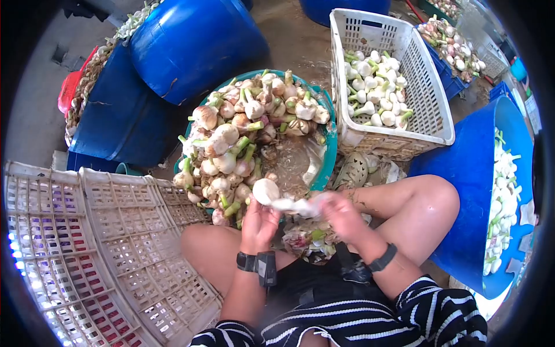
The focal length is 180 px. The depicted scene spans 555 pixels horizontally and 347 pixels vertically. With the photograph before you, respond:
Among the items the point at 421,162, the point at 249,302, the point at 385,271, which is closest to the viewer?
the point at 385,271

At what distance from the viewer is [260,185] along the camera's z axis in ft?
1.203

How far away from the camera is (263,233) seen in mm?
348

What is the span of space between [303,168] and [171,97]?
23.35 inches

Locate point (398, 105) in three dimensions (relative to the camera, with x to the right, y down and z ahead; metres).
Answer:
(0.498, -0.283, 0.546)

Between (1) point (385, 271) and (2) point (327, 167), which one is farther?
(2) point (327, 167)

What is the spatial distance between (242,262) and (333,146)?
15.57 inches

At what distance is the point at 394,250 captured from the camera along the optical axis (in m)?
0.251

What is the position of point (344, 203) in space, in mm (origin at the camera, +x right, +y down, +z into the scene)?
(118, 47, 282)

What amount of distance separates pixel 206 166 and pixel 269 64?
634mm

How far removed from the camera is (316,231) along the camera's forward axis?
56.3 centimetres

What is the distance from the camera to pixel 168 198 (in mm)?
577

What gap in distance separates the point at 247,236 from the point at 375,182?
1.753ft

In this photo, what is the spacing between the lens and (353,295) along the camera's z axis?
25.6 centimetres

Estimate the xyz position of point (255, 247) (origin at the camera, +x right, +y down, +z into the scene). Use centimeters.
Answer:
(-3.8, 14.2, 33.0)

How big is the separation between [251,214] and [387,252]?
0.283m

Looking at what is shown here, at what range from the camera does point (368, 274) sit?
0.265m

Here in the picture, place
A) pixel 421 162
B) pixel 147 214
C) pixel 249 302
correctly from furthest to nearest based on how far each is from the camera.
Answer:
pixel 421 162, pixel 147 214, pixel 249 302

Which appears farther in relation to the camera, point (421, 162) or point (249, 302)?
point (421, 162)

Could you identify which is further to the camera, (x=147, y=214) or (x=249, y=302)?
(x=147, y=214)

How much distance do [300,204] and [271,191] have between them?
0.086 metres

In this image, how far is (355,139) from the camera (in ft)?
1.535

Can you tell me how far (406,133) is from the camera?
338 millimetres
